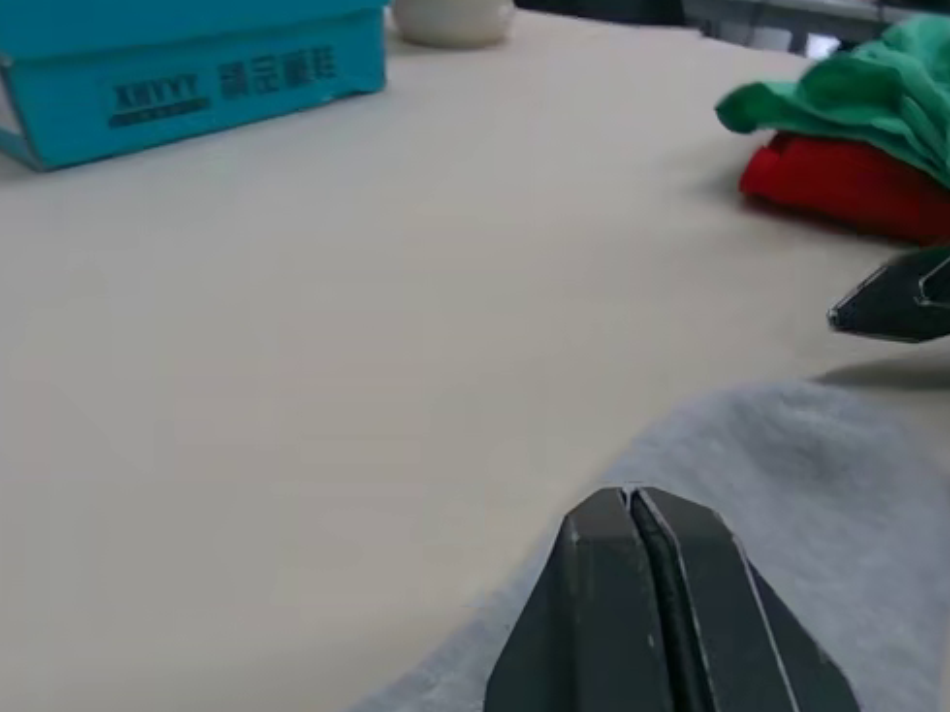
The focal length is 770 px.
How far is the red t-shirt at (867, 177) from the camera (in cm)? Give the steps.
Actual size ≈ 3.3 cm
Edge pixels: (855, 228), (874, 149)
Apparent size = √((874 - 855)² + (228 - 149)²) = 81 px
Distance = focal length · actual size / apparent size = 770 · 3.3 / 81 = 31.4 cm
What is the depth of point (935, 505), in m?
0.173
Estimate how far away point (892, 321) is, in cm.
21.5
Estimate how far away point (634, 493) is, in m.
0.087
